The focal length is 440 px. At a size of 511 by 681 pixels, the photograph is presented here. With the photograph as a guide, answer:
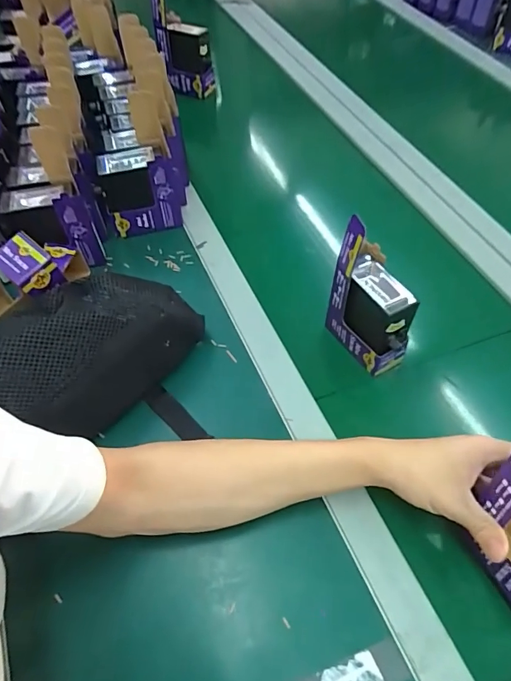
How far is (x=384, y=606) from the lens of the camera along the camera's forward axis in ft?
1.098

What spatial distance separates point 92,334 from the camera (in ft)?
1.385

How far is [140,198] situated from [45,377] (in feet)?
1.087

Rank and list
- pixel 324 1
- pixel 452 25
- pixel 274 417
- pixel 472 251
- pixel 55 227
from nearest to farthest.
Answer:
pixel 274 417 → pixel 55 227 → pixel 472 251 → pixel 452 25 → pixel 324 1

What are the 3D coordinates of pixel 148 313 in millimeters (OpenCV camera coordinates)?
(-111, -21, 463)

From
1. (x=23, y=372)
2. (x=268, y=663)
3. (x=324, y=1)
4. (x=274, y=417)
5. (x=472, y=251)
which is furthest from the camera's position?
(x=324, y=1)

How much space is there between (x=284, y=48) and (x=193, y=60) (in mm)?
322

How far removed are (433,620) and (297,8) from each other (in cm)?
195.5

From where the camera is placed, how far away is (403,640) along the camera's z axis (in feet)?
1.047

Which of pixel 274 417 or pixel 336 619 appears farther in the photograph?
pixel 274 417

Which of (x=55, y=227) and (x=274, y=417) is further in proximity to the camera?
(x=55, y=227)

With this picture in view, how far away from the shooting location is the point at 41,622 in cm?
34.4

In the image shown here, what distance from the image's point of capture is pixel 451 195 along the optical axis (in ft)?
2.410

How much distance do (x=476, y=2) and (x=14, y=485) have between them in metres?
1.386

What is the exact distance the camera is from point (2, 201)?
59.0 cm

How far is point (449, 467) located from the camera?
1.136 ft

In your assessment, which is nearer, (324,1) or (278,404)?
(278,404)

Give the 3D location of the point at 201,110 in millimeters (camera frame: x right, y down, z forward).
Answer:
(-112, -456, 993)

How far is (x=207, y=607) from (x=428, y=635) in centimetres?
18.6

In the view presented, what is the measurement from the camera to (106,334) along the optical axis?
43.6 cm

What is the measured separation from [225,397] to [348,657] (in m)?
0.277

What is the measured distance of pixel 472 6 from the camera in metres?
1.145

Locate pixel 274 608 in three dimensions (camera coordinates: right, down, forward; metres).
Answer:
(0.016, 0.230, 0.337)
